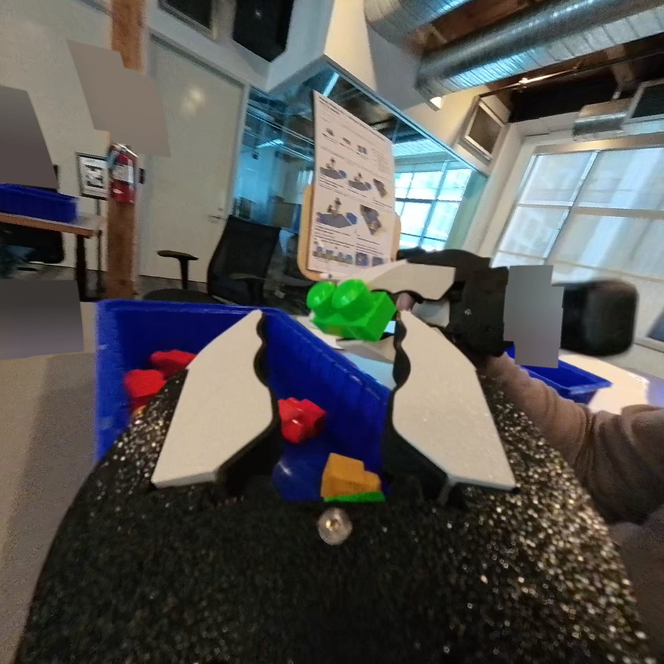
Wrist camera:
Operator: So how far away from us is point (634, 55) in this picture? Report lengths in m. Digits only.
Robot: 2.33
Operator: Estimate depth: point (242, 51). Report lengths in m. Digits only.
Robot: 3.05
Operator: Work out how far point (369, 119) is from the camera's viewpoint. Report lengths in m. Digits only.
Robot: 4.63
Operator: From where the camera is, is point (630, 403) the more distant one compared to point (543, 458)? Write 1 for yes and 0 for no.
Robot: 1
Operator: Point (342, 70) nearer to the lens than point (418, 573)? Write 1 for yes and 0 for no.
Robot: 0
